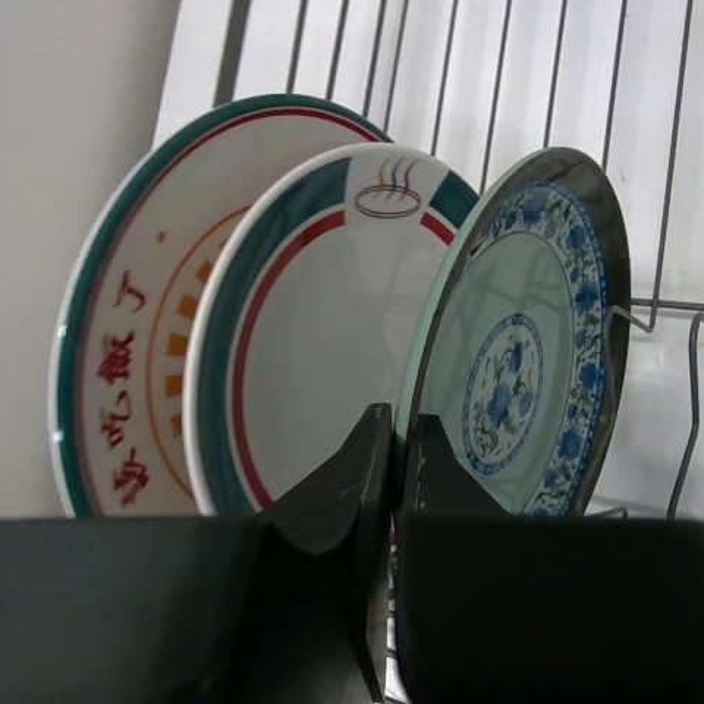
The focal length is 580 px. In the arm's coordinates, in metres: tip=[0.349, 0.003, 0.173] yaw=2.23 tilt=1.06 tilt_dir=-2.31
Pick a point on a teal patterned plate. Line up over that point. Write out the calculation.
Teal patterned plate: at (509, 365)
Where the gripper would land: (511, 433)
Offset right in the picture: about 0.020 m
Offset up in the picture: about 0.020 m
Picture right, in the arm's axes = (cos(yaw), sin(yaw)) = (cos(2.23), sin(2.23)) = (-0.612, 0.790)
Picture up, in the arm's axes = (-sin(yaw), cos(yaw)) = (-0.790, -0.612)
Move = offset right * picture right + offset up * picture up = 0.020 * (-0.612, 0.790) + 0.020 * (-0.790, -0.612) = (-0.028, 0.004) m
Goal = tip + move = (0.349, 0.003) + (-0.028, 0.004) = (0.321, 0.007) m
Distance to move = sqrt((-0.028)^2 + 0.004^2) = 0.028 m
Lined up before the move (within 0.02 m)? 0.028 >= 0.02, so no
